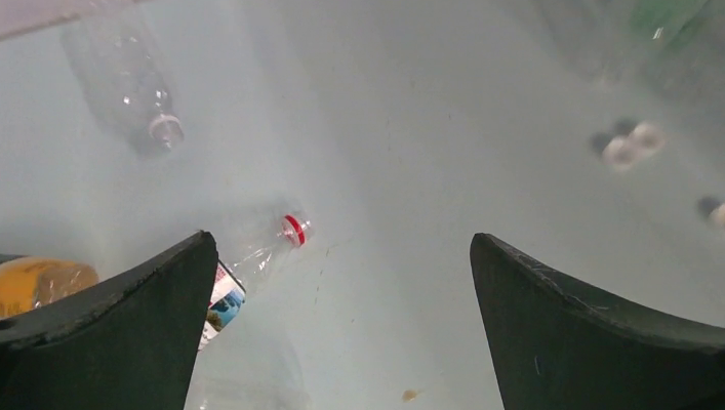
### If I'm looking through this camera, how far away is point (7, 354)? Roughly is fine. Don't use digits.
six centimetres

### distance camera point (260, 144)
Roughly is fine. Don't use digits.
forty-six centimetres

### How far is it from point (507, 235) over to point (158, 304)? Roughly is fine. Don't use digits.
thirty-seven centimetres

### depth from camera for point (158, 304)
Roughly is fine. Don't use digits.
ten centimetres

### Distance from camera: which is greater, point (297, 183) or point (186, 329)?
point (297, 183)

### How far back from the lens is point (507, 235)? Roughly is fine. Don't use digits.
forty-three centimetres

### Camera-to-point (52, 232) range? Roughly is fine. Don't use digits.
forty-two centimetres

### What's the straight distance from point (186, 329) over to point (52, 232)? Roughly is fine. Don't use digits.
thirty-nine centimetres

